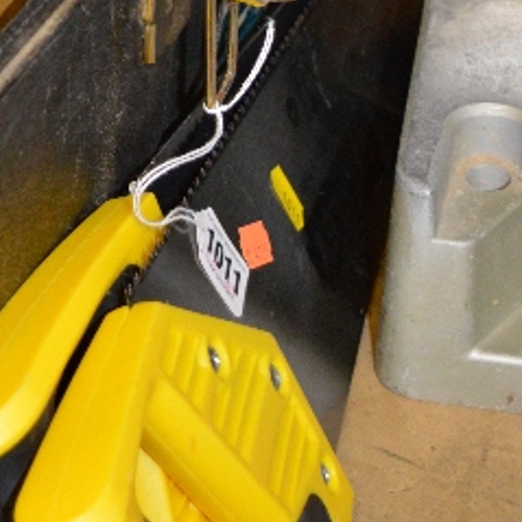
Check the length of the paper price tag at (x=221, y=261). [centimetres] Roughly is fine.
Probably 4 cm.
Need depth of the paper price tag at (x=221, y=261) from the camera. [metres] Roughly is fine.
Approximately 0.99 m.
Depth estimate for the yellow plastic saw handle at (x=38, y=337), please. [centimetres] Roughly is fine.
Roughly 89 cm from the viewpoint.
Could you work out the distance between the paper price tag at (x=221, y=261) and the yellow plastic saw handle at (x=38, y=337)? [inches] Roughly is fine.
roughly 5 in
